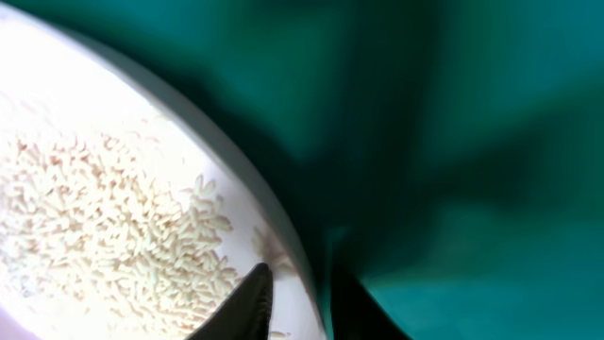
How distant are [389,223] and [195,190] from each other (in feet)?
0.180

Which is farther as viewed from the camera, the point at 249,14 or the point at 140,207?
the point at 140,207

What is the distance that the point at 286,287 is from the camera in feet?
0.315

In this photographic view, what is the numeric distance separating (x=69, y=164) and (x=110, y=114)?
0.072ft

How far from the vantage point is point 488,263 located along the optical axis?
0.084 m

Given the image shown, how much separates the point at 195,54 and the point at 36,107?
5.1 cm

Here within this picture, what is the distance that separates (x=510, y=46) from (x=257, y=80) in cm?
5.4

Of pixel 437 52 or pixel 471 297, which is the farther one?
pixel 471 297

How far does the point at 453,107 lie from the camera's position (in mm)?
68

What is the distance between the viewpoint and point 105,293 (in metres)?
0.101

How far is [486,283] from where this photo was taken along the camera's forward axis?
0.087 meters

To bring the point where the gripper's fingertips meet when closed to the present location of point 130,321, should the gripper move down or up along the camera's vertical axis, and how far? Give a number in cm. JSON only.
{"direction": "down", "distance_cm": 1.9}

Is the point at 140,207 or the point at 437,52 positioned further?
the point at 140,207

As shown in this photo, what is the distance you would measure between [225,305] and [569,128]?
84mm

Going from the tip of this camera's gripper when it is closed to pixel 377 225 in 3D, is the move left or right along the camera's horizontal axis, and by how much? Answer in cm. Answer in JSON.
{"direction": "right", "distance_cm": 2.2}

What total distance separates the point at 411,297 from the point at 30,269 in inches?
4.93

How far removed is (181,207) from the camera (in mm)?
89

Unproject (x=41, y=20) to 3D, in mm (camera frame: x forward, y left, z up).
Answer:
(78, 67, 38)

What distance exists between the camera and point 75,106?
83 millimetres

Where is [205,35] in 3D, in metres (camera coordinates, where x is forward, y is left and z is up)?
(0.071, 0.023, 0.032)

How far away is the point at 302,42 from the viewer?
0.068 m

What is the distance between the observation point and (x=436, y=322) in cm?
9.7

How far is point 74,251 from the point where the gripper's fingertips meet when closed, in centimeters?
7.2

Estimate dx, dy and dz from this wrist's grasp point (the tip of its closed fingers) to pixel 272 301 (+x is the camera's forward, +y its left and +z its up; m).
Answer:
(0.002, 0.009, -0.008)

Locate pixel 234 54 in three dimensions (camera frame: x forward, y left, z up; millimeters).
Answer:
(72, 16, 27)
